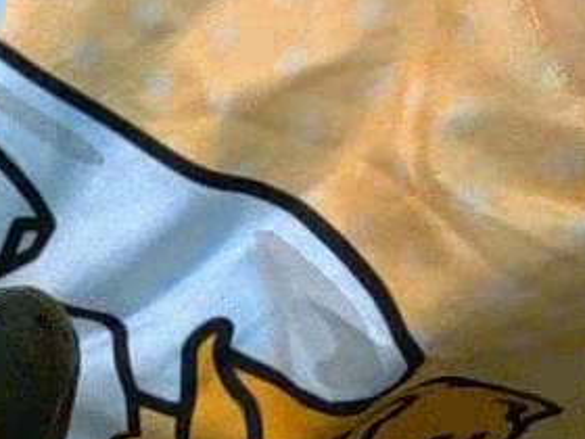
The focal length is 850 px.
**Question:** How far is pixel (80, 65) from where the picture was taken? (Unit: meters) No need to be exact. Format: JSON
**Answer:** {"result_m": 0.29}

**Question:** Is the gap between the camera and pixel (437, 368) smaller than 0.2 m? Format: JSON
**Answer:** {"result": false}

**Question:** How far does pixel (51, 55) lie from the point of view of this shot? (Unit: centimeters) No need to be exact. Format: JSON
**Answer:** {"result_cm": 29}

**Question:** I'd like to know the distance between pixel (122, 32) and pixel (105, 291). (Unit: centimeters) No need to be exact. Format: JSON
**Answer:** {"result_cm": 9}

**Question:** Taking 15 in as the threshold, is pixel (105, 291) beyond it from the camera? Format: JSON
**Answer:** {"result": false}

